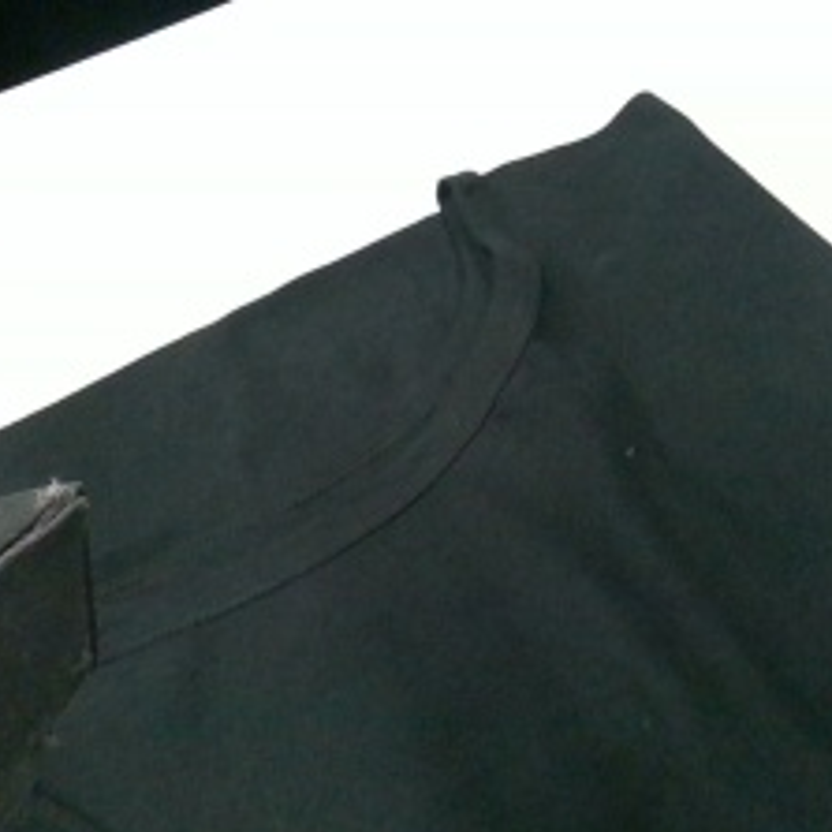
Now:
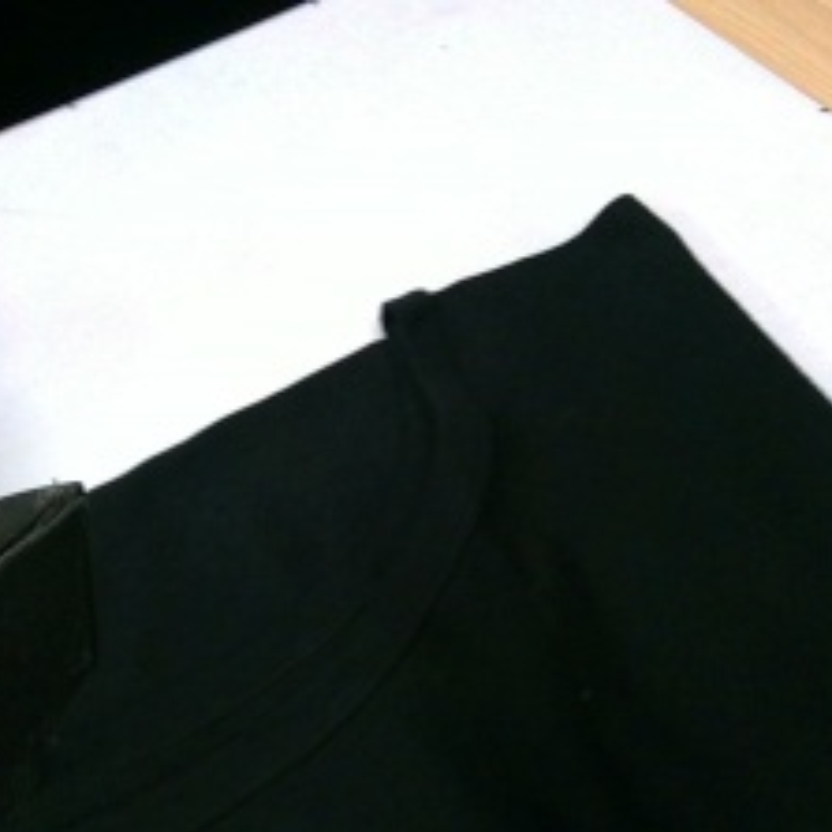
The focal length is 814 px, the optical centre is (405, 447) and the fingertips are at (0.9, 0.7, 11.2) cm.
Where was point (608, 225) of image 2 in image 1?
[631, 117]
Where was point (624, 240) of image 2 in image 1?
[647, 128]
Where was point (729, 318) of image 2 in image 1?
[744, 188]
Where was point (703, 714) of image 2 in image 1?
[730, 471]
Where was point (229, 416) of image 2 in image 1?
[307, 273]
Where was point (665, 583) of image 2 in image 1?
[695, 379]
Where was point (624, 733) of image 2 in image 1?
[664, 484]
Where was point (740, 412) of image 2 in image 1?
[755, 256]
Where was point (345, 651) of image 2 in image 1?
[421, 439]
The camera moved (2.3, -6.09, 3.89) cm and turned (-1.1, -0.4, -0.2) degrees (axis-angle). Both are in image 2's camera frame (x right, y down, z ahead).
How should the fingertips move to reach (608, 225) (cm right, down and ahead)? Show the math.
Match in image 1: (631, 117)
Lens distortion: small
With the camera's turn undone = (631, 117) rotated by (1.1, 0.4, 0.2) degrees = (640, 99)
Shift in y = 99 - 225 = -126 px
Pixels from centre = 99 - 447 = -348 px
Depth = (focal length * move down - pixels from centre * move ahead) / shift = (814 * (-6.09) - (-348) * 3.89) / (-126) = (-4957.26 - (-1353.72)) / (-126) = -3603.54 / (-126) = 28.6 cm
Right of the camera = (x - centre x) * depth / focal length = (608 - 405) * 28.6 / 814 = 7.1 cm
Down from the camera = (y - centre y) * depth / focal length = (225 - 447) * 28.6 / 814 = -7.8 cm
Offset = (right, down, depth) - fingertips = (7.1, -7.8, 28.6) - (0.9, 0.7, 11.2) = (6.2, -8.5, 17.4) cm
Between the fingers? no
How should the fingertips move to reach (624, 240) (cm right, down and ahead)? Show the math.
Match in image 1: (647, 128)
Lens distortion: small
With the camera's turn undone = (647, 128) rotated by (1.1, 0.4, 0.2) degrees = (656, 110)
Shift in y = 110 - 240 = -130 px
Pixels from centre = 110 - 447 = -337 px
Depth = (focal length * move down - pixels from centre * move ahead) / shift = (814 * (-6.09) - (-337) * 3.89) / (-130) = (-4957.26 - (-1310.93)) / (-130) = -3646.33 / (-130) = 28.0 cm
Right of the camera = (x - centre x) * depth / focal length = (624 - 405) * 28.0 / 814 = 7.5 cm
Down from the camera = (y - centre y) * depth / focal length = (240 - 447) * 28.0 / 814 = -7.1 cm
Offset = (right, down, depth) - fingertips = (7.5, -7.1, 28.0) - (0.9, 0.7, 11.2) = (6.6, -7.8, 16.8) cm
Between the fingers? no
